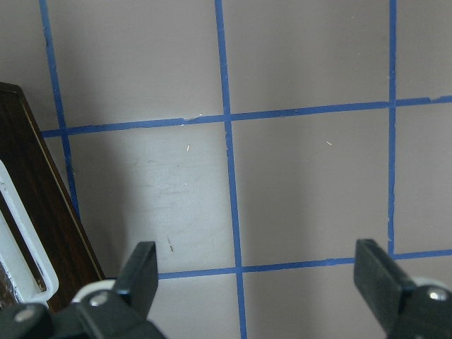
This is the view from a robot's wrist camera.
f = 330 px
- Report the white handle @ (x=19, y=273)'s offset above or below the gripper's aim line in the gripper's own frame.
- down 10.3 cm
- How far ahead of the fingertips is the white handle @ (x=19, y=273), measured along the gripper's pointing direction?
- 15.2 cm
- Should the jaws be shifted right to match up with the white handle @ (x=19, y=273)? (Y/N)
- N
